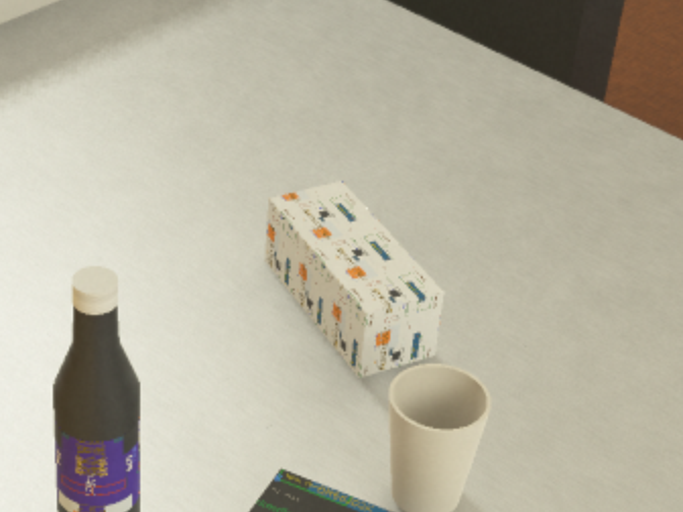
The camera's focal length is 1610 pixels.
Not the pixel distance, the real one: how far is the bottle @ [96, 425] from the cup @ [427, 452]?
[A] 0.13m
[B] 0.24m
B
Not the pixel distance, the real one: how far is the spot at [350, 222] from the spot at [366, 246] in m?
0.04m
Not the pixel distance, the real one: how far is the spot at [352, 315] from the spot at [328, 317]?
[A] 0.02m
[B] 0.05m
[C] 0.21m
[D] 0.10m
B
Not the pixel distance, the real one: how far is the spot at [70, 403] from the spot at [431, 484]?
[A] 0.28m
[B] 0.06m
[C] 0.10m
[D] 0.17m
A
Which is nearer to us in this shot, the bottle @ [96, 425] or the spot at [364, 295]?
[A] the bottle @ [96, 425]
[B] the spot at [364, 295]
A
